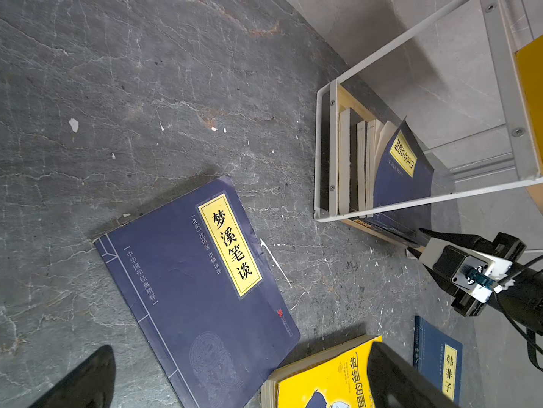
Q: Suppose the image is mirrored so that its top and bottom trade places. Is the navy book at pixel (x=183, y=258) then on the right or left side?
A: left
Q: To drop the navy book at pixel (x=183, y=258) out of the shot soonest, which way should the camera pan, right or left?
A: right
